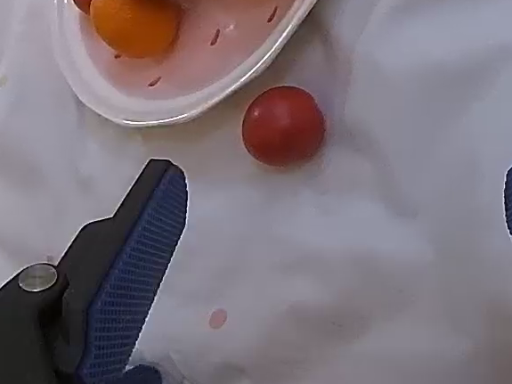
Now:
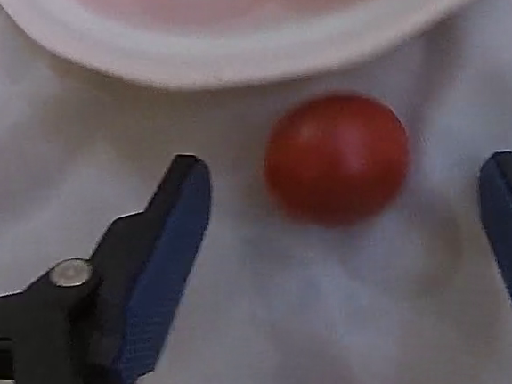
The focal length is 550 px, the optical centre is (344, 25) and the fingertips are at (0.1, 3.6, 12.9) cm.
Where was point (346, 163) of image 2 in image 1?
[280, 124]
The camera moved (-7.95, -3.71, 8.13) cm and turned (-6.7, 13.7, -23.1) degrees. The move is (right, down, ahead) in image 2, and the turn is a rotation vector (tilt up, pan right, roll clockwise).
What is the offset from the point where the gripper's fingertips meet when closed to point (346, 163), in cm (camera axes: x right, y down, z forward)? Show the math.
Same point in image 1: (280, 124)
Lens distortion: small
Corrected for the turn = (280, 124) rotated by (6.7, -13.7, 23.1) degrees = (122, 2)
Shift in x = 122 − 346 = -224 px
Pixels from centre = 122 − 344 = -222 px
Depth = (focal length × move right − pixels from centre × move ahead) ÷ shift = (550 × (-7.95) − (-222) × 8.13) ÷ (-224) = (-4372.5 − (-1804.86)) ÷ (-224) = -2567.64 ÷ (-224) = 11.5 cm
Right of the camera = (x − centre x) × depth ÷ focal length = (346 − 344) × 11.5 ÷ 550 = 0.0 cm
Down from the camera = (y − centre y) × depth ÷ focal length = (163 − 25) × 11.5 ÷ 550 = 2.9 cm
Offset = (right, down, depth) − fingertips = (0.0, 2.9, 11.5) − (0.1, 3.6, 12.9) = (-0.1, -0.7, -1.4) cm
Between the fingers? maybe
